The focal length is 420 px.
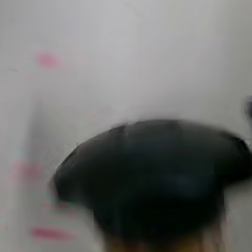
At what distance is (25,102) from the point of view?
0.130 meters

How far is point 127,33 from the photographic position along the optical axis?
0.143 m

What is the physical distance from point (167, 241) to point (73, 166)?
25mm

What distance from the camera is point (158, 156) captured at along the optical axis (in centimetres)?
8.5

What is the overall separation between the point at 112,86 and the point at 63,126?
0.85 inches

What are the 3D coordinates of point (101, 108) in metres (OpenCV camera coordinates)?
(-0.008, -0.006, 0.139)

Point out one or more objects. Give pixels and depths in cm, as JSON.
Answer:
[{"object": "hand pump", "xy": [161, 228], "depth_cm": 8.6}]

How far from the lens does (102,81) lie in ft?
0.458

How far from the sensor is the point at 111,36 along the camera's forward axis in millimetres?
141

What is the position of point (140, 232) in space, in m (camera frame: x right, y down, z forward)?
(0.003, 0.021, 0.086)

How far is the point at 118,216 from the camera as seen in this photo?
86 millimetres

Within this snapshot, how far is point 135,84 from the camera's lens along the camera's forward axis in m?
0.143

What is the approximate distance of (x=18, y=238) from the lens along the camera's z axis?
0.405 feet

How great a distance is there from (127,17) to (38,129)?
0.049 meters
